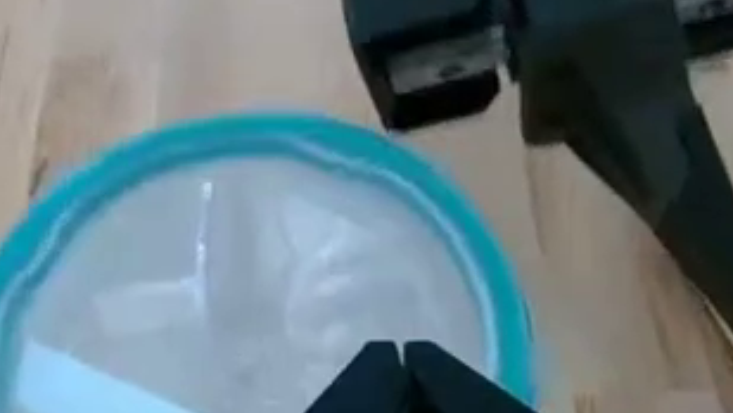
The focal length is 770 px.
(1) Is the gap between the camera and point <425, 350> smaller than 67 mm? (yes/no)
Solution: No.
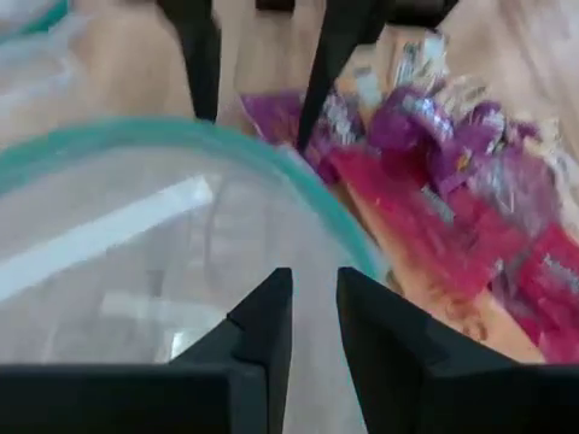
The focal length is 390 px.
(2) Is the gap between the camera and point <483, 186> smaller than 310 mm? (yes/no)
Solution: Yes.
